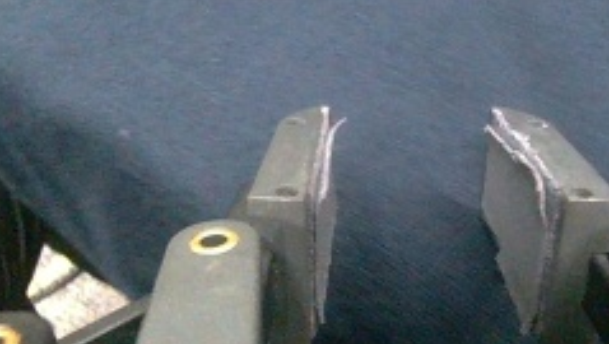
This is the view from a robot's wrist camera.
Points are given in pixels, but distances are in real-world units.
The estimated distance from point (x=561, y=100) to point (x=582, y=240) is 9.3 centimeters.
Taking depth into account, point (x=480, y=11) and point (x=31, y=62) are 14.2 centimeters apart.
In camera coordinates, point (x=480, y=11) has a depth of 17.2 centimeters.
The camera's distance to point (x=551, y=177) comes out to 8.0 centimeters.
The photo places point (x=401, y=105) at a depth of 15.9 centimeters.
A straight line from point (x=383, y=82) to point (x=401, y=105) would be 0.9 centimeters long.
